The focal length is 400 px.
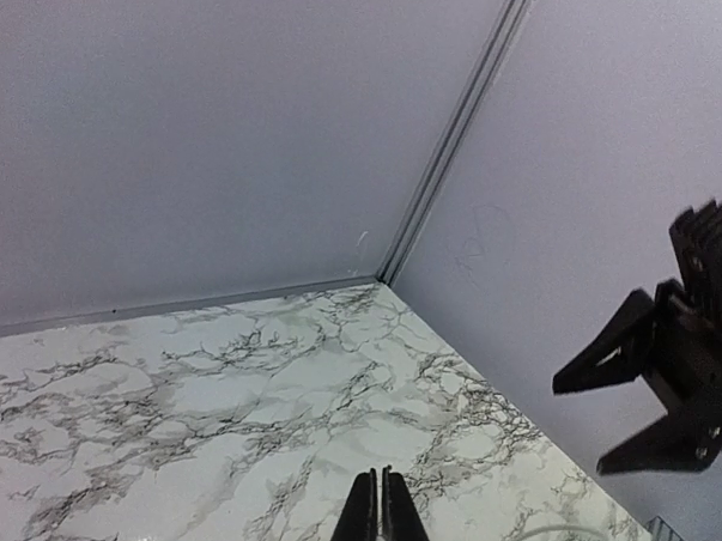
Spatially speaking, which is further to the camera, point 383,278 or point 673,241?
point 383,278

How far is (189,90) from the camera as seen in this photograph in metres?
0.402

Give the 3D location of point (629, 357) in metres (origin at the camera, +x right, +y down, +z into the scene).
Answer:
(0.162, 0.052, 0.204)

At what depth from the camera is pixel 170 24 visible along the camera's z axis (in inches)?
13.39

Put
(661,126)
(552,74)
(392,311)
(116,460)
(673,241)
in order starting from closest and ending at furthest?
1. (673,241)
2. (116,460)
3. (661,126)
4. (552,74)
5. (392,311)

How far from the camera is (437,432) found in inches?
20.26

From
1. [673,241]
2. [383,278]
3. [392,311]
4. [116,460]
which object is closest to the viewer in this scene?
[673,241]

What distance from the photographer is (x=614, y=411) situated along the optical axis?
542 mm

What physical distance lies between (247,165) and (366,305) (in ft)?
1.088

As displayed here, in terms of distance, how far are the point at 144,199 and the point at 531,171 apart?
1.930 feet

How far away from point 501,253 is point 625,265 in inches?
8.80

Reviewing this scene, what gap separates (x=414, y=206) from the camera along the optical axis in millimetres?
782

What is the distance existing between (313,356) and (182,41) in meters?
0.436

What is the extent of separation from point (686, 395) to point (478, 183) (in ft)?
1.933

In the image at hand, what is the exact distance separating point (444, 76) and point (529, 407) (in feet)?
1.981

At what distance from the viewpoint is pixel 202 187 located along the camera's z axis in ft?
1.597

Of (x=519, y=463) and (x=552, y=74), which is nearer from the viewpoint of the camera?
(x=519, y=463)

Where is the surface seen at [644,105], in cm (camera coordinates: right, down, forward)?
(42.8, -25.4, 47.5)

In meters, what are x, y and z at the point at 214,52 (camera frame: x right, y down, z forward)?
(-0.166, -0.246, 0.392)

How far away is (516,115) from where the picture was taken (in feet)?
2.080

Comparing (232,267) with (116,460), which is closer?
(116,460)

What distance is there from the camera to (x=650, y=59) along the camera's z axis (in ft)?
1.482

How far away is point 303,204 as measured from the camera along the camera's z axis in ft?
2.013
